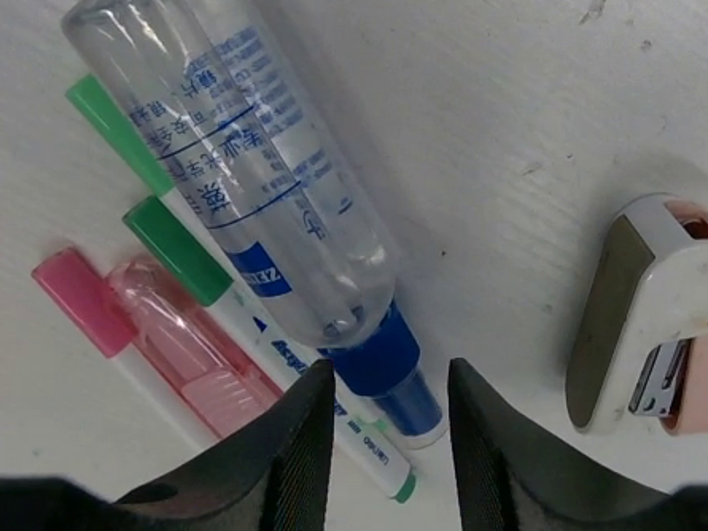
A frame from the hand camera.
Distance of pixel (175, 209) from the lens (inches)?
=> Close to 6.2 in.
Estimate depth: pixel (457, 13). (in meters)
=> It's roughly 0.136 m from the lens.
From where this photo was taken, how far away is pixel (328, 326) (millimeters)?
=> I'd estimate 147 mm.
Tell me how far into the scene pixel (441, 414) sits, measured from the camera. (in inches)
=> Maybe 6.9 in.
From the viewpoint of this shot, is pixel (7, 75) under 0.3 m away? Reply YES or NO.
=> YES
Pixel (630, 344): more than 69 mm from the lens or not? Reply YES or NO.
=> YES
